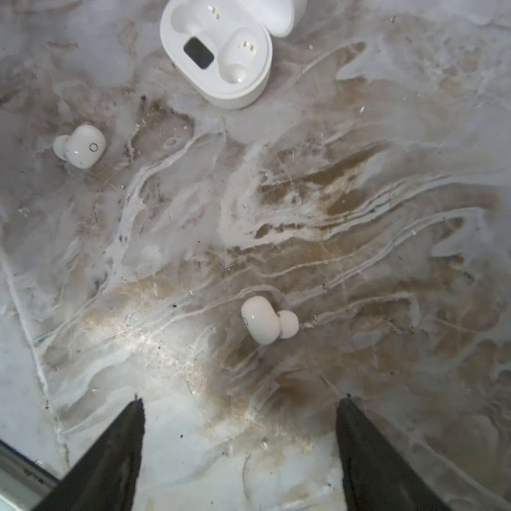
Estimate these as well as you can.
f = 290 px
Right or left: which way would the earbud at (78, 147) need to move to be horizontally centred in the frame?
Right.
Taking the earbud as the reference point, is the white charging case at (217, 43) to the right or to the left in the picture?
Right.
Do you think the earbud is narrow enough for the gripper fingers if they open to 35 millimetres?
Yes.
Which way in the image, up or down, should the robot move the white charging case at (217, 43) to put it at the earbud?
Down.
